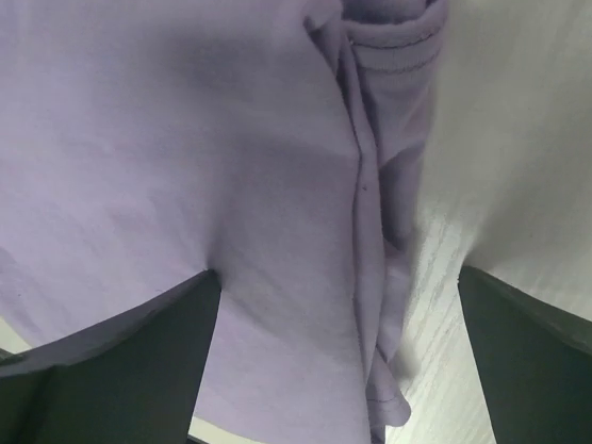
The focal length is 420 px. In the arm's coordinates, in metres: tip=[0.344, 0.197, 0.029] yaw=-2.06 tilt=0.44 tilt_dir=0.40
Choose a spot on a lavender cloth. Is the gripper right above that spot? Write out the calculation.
Lavender cloth: pixel (197, 122)
Spot straight below the gripper: (337, 276)
Gap right in the image ≈ -0.039 m
Gap up in the image ≈ 0.056 m
Image right, in the arm's axes = (cos(yaw), sin(yaw)) = (cos(-2.06), sin(-2.06)) = (-0.470, -0.883)
Image up, in the arm's axes = (-sin(yaw), cos(yaw)) = (0.883, -0.470)
Move = gap right × image right + gap up × image up = -0.039 × (-0.470, -0.883) + 0.056 × (0.883, -0.470) = (0.068, 0.008) m
New position = tip + move = (0.344, 0.197) + (0.068, 0.008) = (0.412, 0.205) m
Length of the move = √(0.068² + 0.008²) = 0.068 m
Lined up (within 0.02 m)? 0.068 ≥ 0.02, so no
